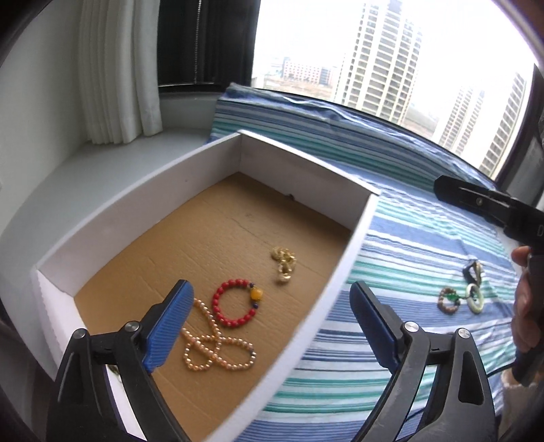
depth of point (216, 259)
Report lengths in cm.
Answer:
about 31.3 cm
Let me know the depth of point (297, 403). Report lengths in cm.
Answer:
about 18.5 cm
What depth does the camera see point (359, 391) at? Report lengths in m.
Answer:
about 0.195 m
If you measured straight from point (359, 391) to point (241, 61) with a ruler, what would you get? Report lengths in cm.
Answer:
about 88.4 cm
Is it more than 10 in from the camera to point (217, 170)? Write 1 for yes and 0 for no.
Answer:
1
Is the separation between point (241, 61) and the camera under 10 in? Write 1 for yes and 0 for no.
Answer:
0
